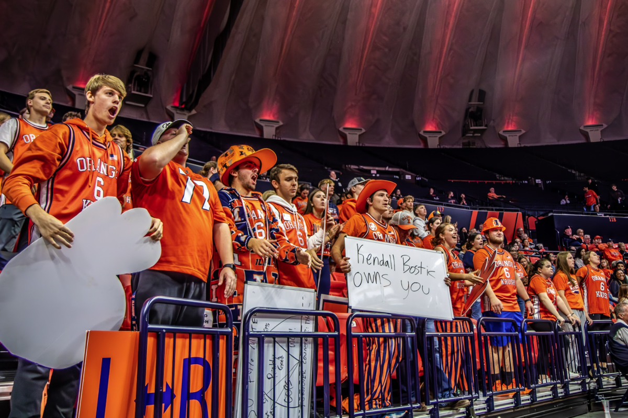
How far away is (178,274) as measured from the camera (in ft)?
8.06

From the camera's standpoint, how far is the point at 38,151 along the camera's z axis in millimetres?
2166

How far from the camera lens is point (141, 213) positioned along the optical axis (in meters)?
2.18

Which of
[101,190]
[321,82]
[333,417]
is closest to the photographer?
[101,190]

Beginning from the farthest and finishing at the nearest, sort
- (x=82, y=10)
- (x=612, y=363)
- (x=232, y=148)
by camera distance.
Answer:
1. (x=82, y=10)
2. (x=612, y=363)
3. (x=232, y=148)

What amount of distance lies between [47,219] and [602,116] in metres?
20.3

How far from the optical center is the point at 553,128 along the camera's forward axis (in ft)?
59.7

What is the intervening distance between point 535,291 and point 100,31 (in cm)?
1286

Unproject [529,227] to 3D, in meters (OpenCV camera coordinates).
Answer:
(7.60, 0.67, 16.36)

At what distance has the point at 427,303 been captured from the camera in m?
3.65

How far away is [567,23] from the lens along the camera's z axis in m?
16.4

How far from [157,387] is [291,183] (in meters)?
2.34

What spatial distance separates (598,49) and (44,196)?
1951 cm

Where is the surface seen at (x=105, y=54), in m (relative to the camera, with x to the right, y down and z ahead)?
(-6.00, -4.45, 13.32)

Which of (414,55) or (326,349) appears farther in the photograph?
(414,55)

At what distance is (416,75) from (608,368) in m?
12.7

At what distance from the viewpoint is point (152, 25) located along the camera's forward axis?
13586 mm

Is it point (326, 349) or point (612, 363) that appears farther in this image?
point (612, 363)

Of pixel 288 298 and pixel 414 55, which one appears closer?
pixel 288 298

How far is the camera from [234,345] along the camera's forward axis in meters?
3.03

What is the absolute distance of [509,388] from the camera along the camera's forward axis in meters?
4.14

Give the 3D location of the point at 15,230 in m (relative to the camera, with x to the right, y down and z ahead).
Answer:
(-1.96, 0.14, 3.05)

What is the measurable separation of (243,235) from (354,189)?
3189mm
